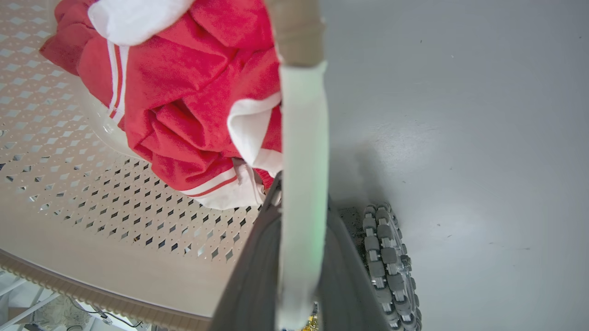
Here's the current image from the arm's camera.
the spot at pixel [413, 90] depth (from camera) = 0.322 meters
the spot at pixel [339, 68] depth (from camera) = 0.327 meters
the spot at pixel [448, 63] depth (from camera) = 0.299 meters
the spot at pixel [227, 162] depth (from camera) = 0.191 meters
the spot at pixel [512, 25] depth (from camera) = 0.266 meters
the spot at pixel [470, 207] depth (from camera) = 0.395 meters
